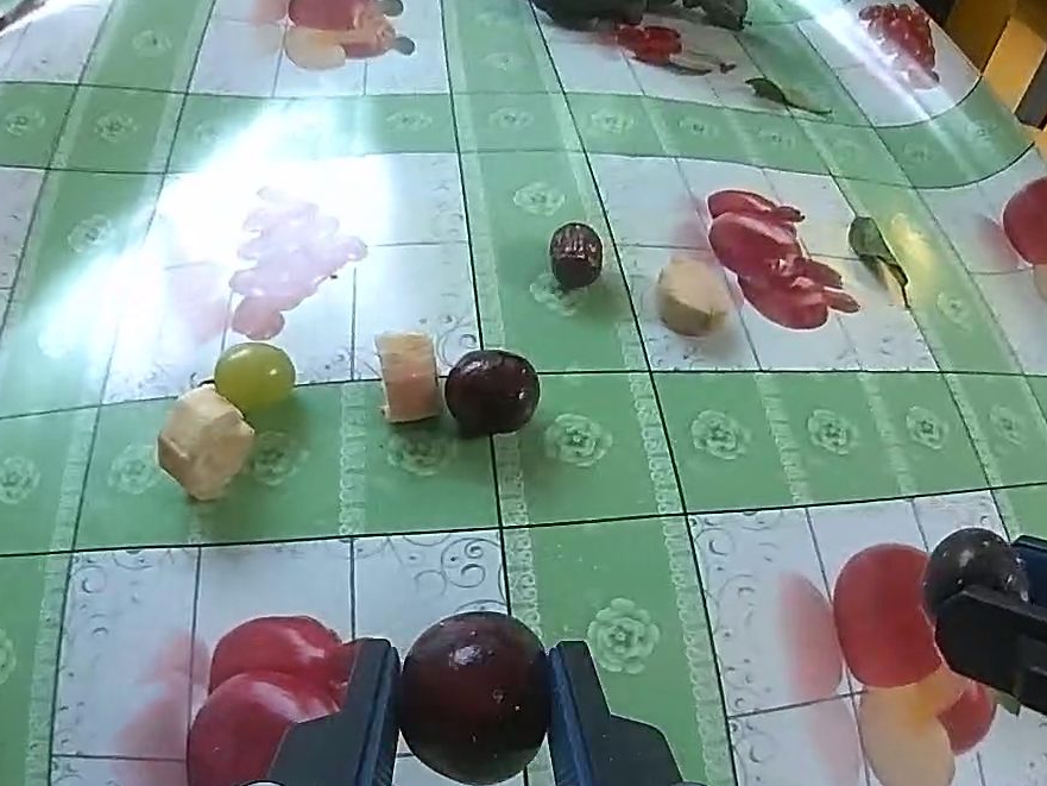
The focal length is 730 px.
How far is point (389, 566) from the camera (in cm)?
22.2
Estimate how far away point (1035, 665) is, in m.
0.100
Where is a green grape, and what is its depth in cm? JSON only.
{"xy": [256, 377], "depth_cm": 23.1}
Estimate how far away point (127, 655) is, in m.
0.203
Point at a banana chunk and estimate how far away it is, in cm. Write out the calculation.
Pixel: (203, 447)
Edges: (172, 476), (238, 410)
Size in the image = √((238 - 172)² + (476 - 410)²) = 93 px
Actual size ≈ 2.9 cm
Depth = focal length × actual size / size in the image = 730 × 2.9 / 93 = 22.8 cm
